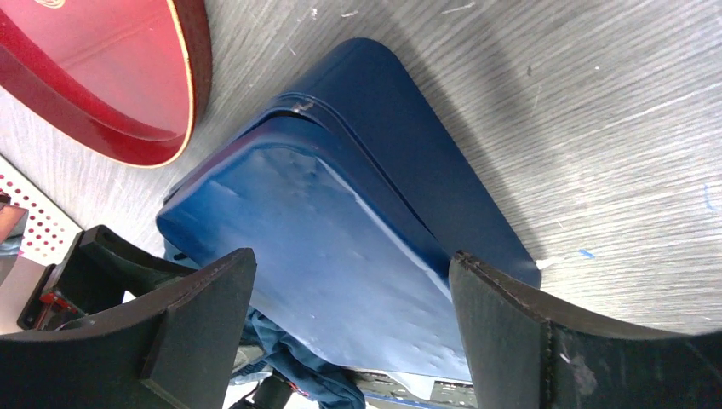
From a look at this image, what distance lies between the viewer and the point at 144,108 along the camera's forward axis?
28.6 cm

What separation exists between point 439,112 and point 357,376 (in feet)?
1.452

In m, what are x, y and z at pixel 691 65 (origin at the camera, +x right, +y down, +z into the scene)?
(0.108, -0.046, 0.118)

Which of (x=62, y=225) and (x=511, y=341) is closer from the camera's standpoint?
(x=511, y=341)

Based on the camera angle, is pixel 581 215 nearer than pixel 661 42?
No

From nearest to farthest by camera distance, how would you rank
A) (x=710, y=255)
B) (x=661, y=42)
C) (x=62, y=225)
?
(x=661, y=42), (x=710, y=255), (x=62, y=225)

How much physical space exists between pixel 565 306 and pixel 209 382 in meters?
0.097

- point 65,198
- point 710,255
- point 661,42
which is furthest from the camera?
point 65,198

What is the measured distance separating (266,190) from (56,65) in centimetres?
28.7

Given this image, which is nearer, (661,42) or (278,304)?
(661,42)

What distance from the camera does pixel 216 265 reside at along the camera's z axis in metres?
0.119

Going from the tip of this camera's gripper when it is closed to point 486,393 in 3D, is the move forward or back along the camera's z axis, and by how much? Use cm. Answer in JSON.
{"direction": "back", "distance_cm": 4.3}

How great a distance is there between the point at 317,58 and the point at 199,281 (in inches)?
4.99

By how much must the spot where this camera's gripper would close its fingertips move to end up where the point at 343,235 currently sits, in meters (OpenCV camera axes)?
(-0.002, -0.007, 0.003)

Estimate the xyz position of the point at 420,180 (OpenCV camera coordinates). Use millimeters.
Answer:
(27, -12, 154)

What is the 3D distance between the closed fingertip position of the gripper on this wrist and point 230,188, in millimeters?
59

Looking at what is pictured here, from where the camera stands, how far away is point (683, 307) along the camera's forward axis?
18.4 cm

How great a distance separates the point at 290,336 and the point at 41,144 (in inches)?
15.67

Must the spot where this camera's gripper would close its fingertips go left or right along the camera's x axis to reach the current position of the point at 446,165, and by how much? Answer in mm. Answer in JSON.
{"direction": "right", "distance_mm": 44}

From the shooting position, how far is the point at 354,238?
0.494 feet

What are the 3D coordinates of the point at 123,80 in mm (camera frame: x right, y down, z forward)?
(-174, -96, 272)

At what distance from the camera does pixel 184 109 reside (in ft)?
0.850

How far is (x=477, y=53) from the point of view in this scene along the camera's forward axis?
0.146m

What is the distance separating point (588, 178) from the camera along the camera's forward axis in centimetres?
16.0

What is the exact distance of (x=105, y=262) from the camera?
0.819 ft

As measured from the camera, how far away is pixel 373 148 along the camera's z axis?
139mm

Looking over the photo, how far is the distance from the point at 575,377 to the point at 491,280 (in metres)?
0.041
